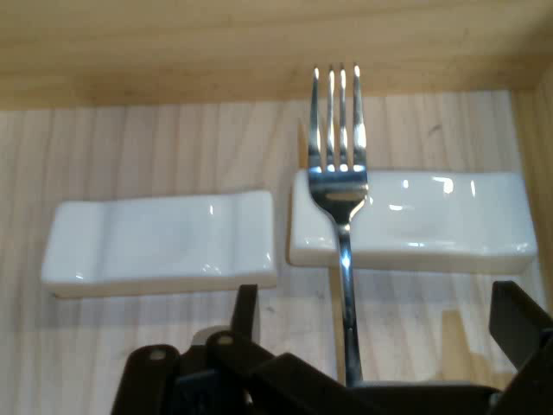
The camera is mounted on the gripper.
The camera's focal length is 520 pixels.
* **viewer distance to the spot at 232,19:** 225 millimeters.
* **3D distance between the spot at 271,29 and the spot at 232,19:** 18 millimeters.
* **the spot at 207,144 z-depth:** 276 millimeters.
